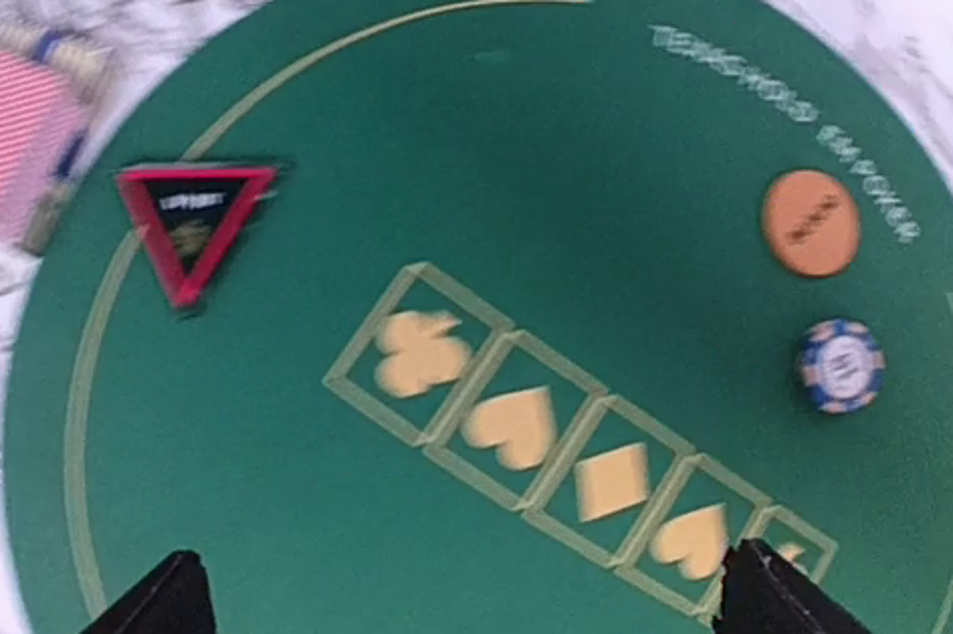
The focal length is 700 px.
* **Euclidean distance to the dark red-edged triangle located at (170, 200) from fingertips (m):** 0.20
